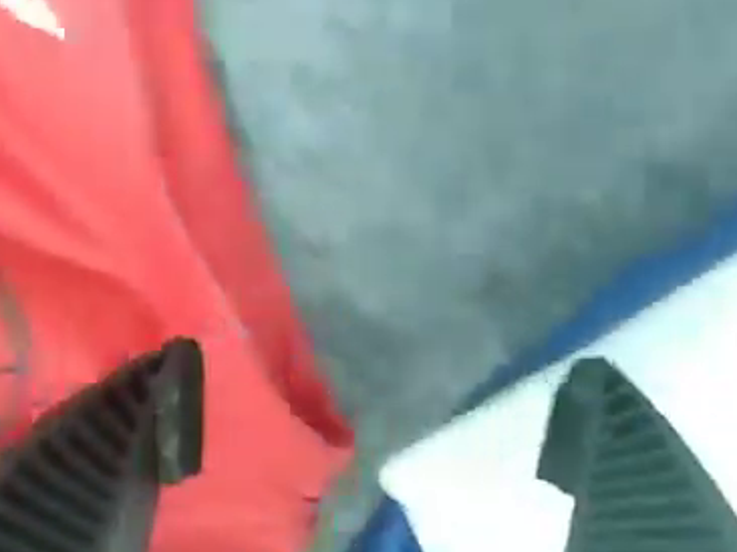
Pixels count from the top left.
Q: What's the z-distance of point <121, 399> from the camera?
A: 115 millimeters
Q: How far do you reckon point <162, 13> is from point <73, 329>?
A: 68 millimeters
Q: Could you check which is nearer to the camera, point <162, 13> or point <496, 176>?
A: point <162, 13>
Q: What depth does the camera see point <73, 329> at?
A: 187 millimeters
Q: Compute the norm of the vector from point <198, 146> to point <327, 232>.
A: 35 millimeters
Q: Depth reading at point <435, 395>?
A: 220 millimeters
Q: Work out how far point <327, 232> is from the camera's viewpoint.
A: 199 millimeters
